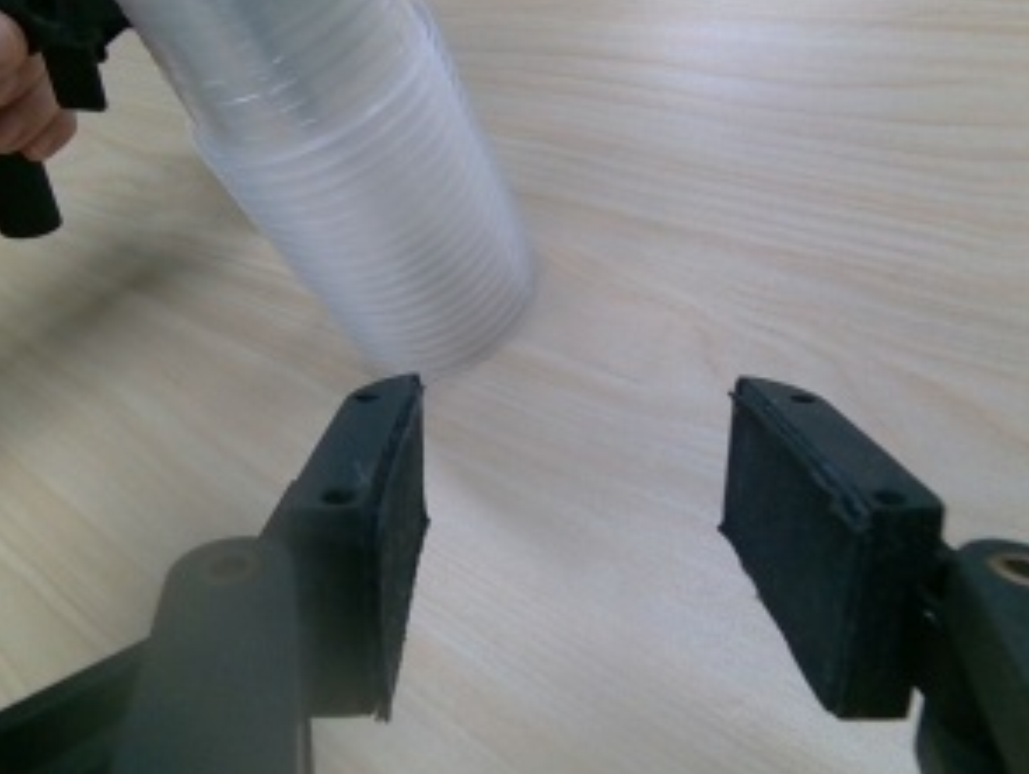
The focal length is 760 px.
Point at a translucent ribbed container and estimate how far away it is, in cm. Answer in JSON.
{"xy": [295, 50], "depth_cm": 16.6}
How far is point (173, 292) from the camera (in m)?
0.33
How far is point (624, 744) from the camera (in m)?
0.17
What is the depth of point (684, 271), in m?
0.24
